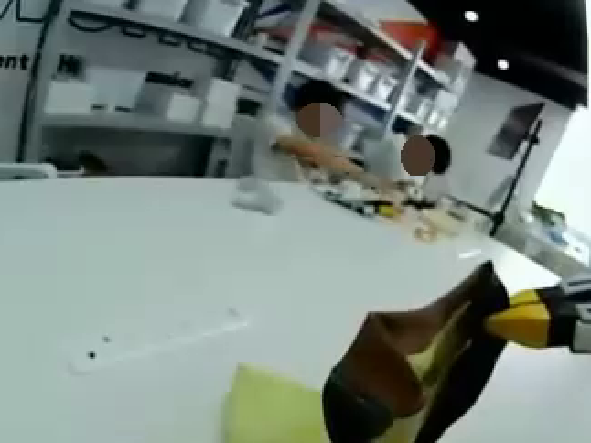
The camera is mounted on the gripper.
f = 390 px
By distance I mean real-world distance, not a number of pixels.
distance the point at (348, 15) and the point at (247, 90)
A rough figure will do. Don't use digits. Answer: Ninety-four centimetres
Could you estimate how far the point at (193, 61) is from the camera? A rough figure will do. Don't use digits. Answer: Two hundred sixty-five centimetres
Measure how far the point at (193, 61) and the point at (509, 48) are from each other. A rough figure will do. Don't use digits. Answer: Three hundred ninety-nine centimetres
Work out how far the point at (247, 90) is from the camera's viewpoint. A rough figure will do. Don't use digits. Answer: Two hundred seventy centimetres
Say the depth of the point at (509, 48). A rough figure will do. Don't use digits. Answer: Four hundred twenty-one centimetres
